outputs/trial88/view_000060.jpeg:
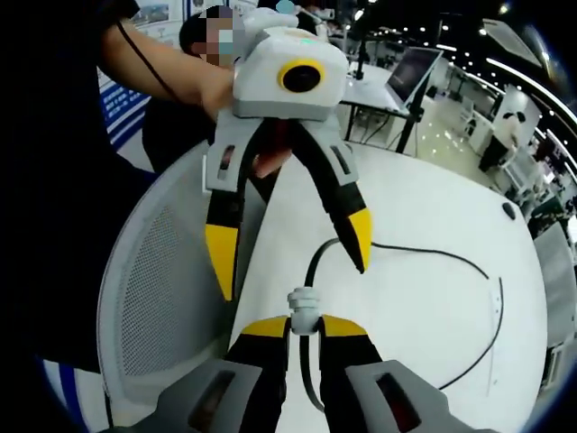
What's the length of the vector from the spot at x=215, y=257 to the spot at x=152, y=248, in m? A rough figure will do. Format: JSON {"result_m": 0.19}
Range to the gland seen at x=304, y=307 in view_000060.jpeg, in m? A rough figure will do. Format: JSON {"result_m": 0.12}
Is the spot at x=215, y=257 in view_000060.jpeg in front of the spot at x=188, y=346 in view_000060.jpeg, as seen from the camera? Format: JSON {"result": true}
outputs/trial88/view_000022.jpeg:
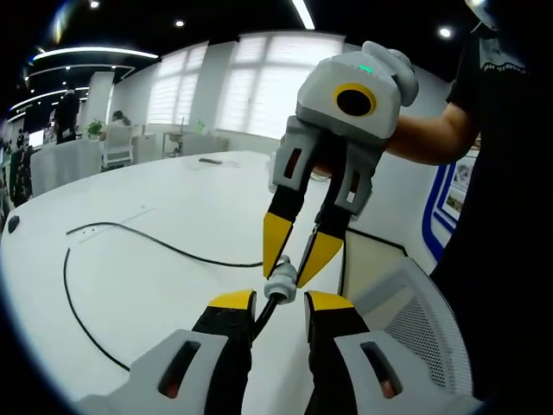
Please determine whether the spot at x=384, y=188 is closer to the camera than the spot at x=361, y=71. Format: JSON {"result": false}
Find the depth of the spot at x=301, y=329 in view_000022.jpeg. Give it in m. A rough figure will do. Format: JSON {"result_m": 0.26}
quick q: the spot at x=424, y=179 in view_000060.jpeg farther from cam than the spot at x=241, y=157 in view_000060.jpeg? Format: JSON {"result": true}
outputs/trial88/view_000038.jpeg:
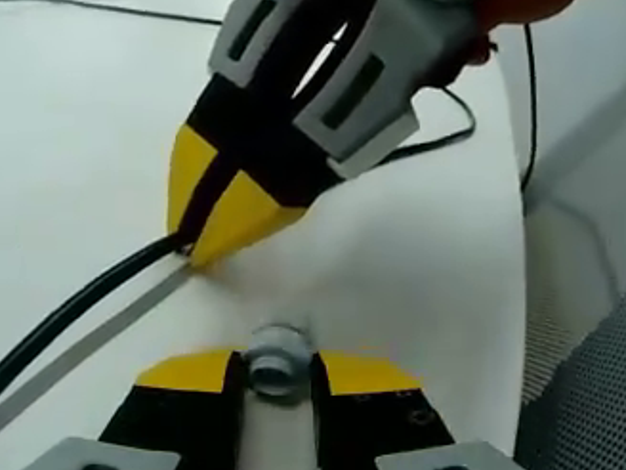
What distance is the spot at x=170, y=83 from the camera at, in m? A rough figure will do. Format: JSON {"result_m": 0.28}
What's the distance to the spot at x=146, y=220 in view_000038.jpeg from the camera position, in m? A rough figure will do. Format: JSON {"result_m": 0.17}
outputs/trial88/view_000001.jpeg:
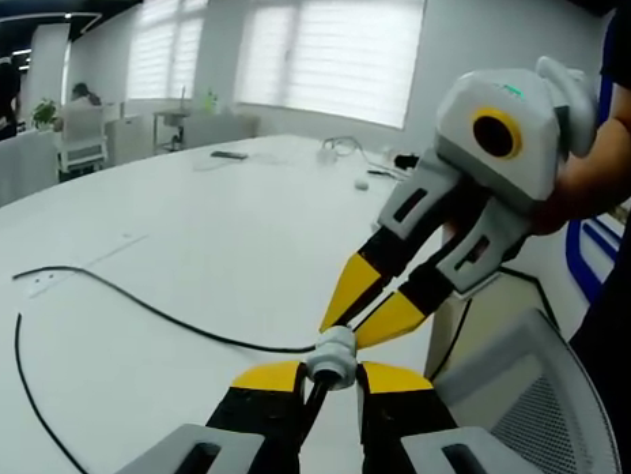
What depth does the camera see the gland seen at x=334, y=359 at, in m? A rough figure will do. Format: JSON {"result_m": 0.11}
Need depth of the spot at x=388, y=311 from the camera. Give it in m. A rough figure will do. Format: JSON {"result_m": 0.15}
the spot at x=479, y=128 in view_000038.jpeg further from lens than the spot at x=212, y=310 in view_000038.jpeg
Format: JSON {"result": true}
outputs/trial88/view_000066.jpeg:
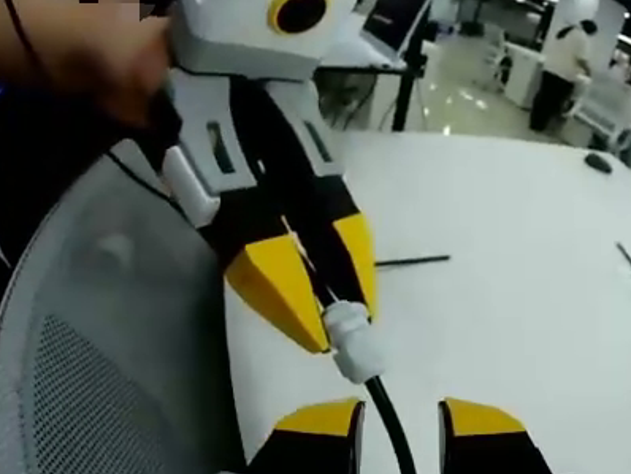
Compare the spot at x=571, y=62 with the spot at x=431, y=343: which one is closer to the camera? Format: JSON {"result": "spot at x=431, y=343"}
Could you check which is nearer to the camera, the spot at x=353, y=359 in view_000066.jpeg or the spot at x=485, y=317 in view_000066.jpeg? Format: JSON {"result": "spot at x=353, y=359 in view_000066.jpeg"}
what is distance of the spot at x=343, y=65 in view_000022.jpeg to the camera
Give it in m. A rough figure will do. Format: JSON {"result_m": 0.08}
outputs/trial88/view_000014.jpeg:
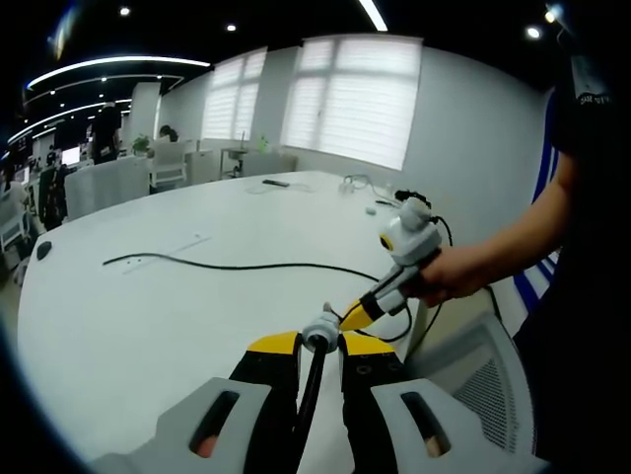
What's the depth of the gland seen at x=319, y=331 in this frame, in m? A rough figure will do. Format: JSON {"result_m": 0.11}
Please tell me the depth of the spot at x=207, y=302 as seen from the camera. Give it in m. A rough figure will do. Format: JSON {"result_m": 0.35}
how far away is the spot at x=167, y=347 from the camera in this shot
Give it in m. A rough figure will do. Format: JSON {"result_m": 0.23}
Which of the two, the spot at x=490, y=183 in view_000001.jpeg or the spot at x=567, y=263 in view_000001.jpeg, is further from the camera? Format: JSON {"result": "spot at x=567, y=263 in view_000001.jpeg"}
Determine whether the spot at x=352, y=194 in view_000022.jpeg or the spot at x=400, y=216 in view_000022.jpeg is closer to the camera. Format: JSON {"result": "spot at x=352, y=194 in view_000022.jpeg"}
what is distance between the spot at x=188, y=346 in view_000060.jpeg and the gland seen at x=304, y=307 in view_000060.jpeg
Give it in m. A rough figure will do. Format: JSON {"result_m": 0.24}
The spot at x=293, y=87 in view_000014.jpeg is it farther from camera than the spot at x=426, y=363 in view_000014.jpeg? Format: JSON {"result": true}
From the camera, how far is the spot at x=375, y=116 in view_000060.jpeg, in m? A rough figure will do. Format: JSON {"result_m": 2.10}
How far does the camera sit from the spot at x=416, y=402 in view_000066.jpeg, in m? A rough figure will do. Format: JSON {"result_m": 0.27}
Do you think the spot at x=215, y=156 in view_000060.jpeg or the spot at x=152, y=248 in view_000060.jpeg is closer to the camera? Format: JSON {"result": "spot at x=215, y=156 in view_000060.jpeg"}
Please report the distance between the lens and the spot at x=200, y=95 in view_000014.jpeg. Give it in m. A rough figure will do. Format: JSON {"result_m": 3.50}
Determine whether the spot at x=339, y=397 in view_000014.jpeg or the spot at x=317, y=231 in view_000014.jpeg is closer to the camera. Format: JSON {"result": "spot at x=339, y=397 in view_000014.jpeg"}
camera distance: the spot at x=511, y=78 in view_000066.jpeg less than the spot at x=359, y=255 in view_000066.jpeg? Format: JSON {"result": false}
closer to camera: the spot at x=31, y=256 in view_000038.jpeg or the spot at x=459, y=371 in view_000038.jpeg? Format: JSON {"result": "spot at x=31, y=256 in view_000038.jpeg"}
